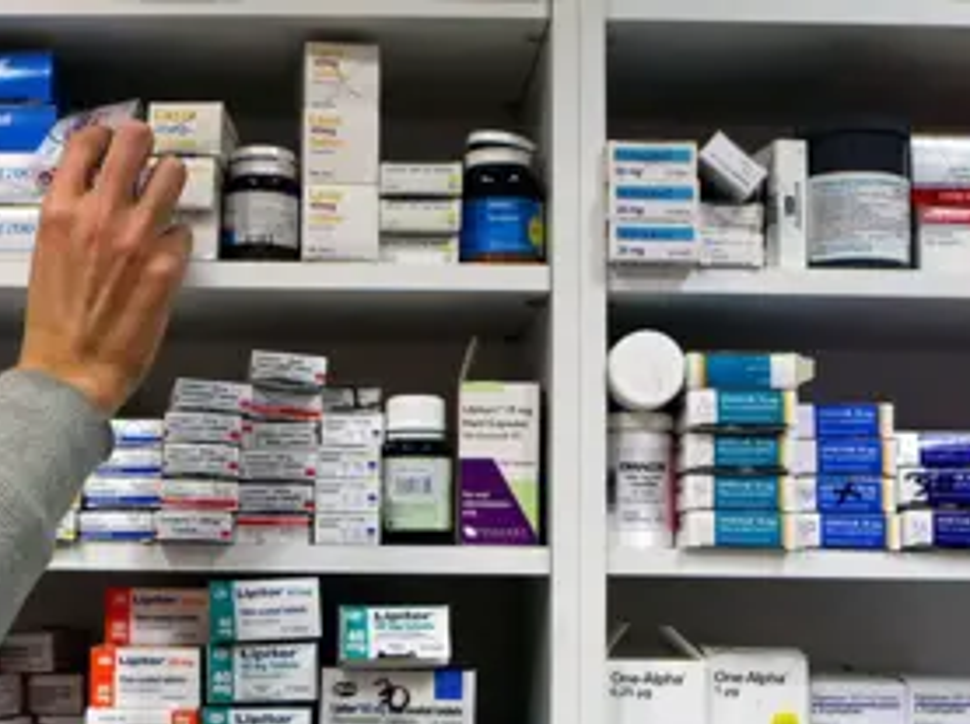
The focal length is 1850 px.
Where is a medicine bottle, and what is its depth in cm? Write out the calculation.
Location: (418, 473)
Edge pixels: (414, 396), (421, 543)
Size in pixels = √((421 − 414)² + (543 − 396)²) = 147 px
Real size ≈ 9.9 cm
Depth = focal length × real size / size in pixels = 1850 × 9.9 / 147 = 124.6 cm
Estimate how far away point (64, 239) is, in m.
0.835
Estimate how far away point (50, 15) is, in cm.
123.8
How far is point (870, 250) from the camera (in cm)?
123.3
